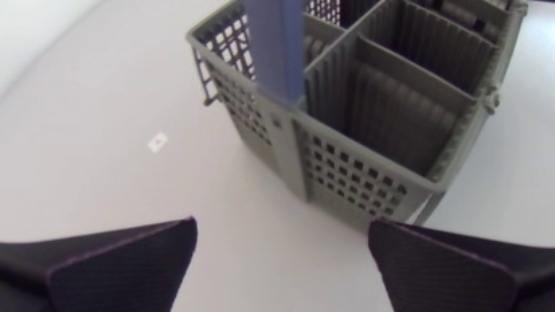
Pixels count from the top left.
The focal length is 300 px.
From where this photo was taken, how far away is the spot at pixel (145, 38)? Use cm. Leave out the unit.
35.7
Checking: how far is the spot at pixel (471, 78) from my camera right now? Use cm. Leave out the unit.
16.1
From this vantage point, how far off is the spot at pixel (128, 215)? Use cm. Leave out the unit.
23.9
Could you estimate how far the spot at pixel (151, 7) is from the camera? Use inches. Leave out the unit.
15.6
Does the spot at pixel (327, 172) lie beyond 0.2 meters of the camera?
no
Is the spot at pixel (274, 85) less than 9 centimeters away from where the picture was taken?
no
